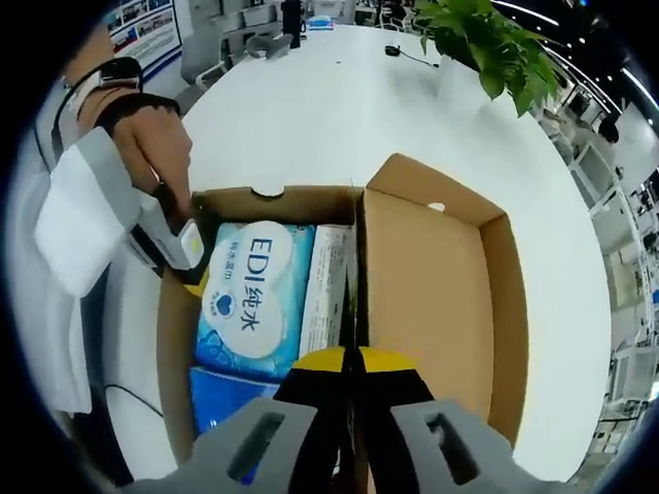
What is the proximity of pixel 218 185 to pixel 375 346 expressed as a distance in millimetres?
283

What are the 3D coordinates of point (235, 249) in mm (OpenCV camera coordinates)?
(-90, 0, 164)

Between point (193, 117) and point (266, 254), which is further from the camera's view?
point (193, 117)

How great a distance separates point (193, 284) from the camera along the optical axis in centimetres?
14.6

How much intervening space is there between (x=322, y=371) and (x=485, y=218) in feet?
0.699

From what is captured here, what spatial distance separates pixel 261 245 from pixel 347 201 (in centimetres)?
7.8

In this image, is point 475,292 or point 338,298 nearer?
point 338,298

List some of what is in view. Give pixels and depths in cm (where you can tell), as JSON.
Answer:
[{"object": "wipes pack", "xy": [252, 297], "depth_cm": 15.1}, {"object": "potted plant", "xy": [494, 45]}, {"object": "tissue pack", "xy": [221, 397], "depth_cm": 12.1}]

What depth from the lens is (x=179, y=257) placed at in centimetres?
11.9

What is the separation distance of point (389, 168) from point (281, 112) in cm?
30.8

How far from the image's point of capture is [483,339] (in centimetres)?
16.4

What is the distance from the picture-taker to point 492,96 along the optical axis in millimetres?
275

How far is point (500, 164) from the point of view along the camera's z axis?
0.334 m

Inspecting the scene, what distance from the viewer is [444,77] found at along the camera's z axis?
346mm

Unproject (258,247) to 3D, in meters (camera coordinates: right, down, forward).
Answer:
(-0.069, -0.002, 0.167)

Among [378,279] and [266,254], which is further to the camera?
[266,254]

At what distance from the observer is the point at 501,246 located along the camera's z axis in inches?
7.17

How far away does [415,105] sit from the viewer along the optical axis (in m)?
0.375
